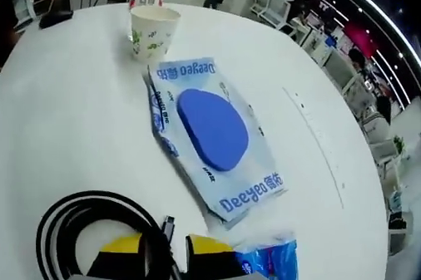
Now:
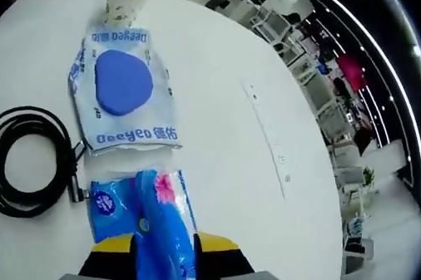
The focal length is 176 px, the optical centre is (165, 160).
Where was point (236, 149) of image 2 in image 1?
[304, 174]
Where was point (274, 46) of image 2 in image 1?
[282, 29]
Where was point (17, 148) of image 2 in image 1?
[87, 238]
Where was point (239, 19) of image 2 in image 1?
[240, 12]
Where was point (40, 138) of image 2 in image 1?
[111, 223]
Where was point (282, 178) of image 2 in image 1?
[339, 186]
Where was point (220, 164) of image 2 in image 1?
[295, 197]
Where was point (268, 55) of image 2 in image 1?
[291, 48]
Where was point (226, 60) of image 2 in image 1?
[266, 69]
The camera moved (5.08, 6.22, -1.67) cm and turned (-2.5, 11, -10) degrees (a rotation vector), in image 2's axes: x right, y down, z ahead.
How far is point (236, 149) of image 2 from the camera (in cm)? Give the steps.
Same point in image 1: (304, 174)
Lens distortion: too large to triangulate
Depth ≈ 26.3 cm
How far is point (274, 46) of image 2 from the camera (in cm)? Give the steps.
Same point in image 1: (282, 29)
Lens distortion: too large to triangulate
Depth ≈ 197.5 cm
